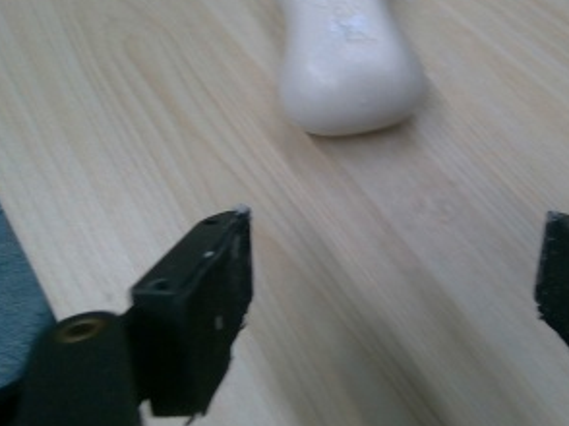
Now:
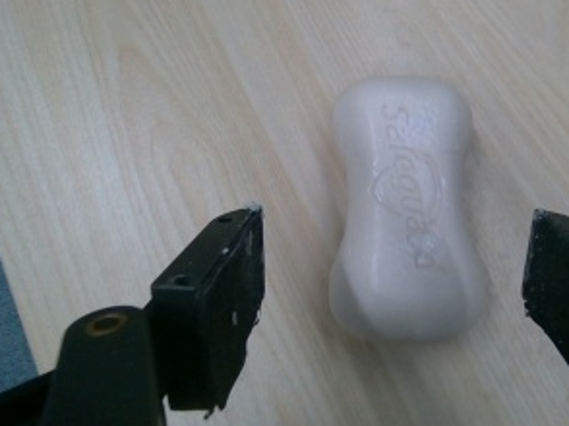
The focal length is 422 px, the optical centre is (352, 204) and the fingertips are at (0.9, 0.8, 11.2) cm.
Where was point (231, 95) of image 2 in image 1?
out of view
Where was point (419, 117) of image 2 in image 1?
out of view
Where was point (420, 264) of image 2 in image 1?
[352, 40]
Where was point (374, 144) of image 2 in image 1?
out of view
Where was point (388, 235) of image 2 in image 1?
[319, 24]
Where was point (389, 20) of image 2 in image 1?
out of view
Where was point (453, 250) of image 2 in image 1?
[381, 27]
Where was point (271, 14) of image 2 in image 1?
out of view
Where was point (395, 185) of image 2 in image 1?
out of view
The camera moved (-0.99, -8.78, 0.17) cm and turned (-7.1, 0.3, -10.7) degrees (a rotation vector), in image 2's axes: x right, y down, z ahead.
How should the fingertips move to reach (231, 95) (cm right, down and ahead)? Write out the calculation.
In image 1: out of view, so can't triangulate
Depth ≈ 17.1 cm
Right of the camera = (x − centre x) × depth ÷ focal length = (231 − 352) × 17.1 ÷ 422 = -4.9 cm
Down from the camera = (y − centre y) × depth ÷ focal length = (95 − 204) × 17.1 ÷ 422 = -4.4 cm
From the fingertips = (right, down, depth) − fingertips = (-4.9, -4.4, 17.1) − (0.9, 0.8, 11.2) = (-5.8, -5.2, 5.9) cm
Would closing now pinch that exact spot? no
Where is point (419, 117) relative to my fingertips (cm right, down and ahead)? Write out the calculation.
In image 1: out of view, so can't triangulate
Depth ≈ 13.9 cm
Right of the camera = (x − centre x) × depth ÷ focal length = (419 − 352) × 13.9 ÷ 422 = 2.2 cm
Down from the camera = (y − centre y) × depth ÷ focal length = (117 − 204) × 13.9 ÷ 422 = -2.9 cm
From the fingertips = (right, down, depth) − fingertips = (2.2, -2.9, 13.9) − (0.9, 0.8, 11.2) = (1.3, -3.7, 2.7) cm
Would closing now pinch that exact spot? no
